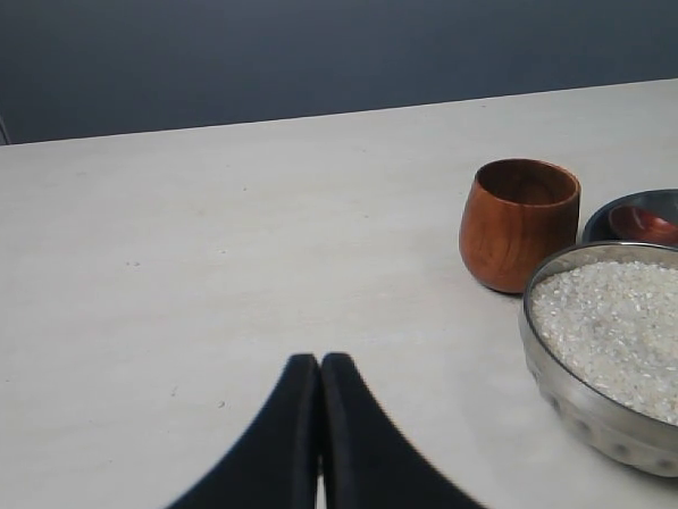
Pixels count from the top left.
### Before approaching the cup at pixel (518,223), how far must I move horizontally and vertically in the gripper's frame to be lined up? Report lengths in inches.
right 5.0 in, down 1.5 in

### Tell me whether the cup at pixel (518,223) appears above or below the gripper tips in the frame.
above

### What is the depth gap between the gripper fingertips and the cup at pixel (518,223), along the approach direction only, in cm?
about 23.5 cm

